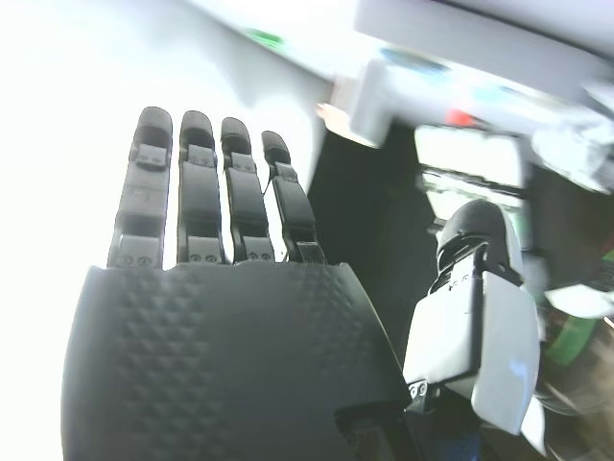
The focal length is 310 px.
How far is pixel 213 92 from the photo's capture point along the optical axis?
0.456 meters
